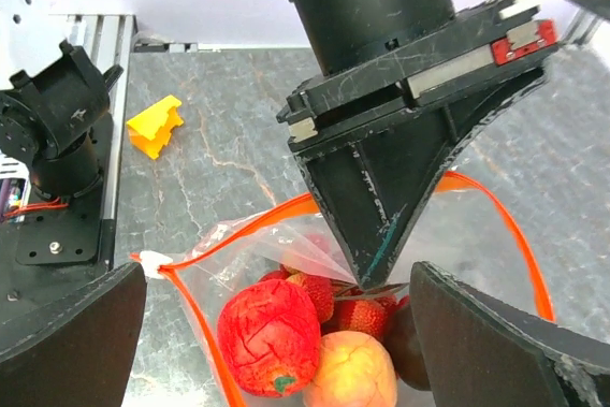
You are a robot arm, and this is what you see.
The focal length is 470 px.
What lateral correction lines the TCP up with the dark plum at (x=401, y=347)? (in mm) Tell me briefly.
From here, 80 millimetres right.
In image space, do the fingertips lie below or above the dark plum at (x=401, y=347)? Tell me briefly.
In the photo, the fingertips are above the dark plum at (x=401, y=347).
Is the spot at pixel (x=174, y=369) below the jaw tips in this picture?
Yes.
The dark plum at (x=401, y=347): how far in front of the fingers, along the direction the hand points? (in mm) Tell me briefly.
About 45 millimetres.
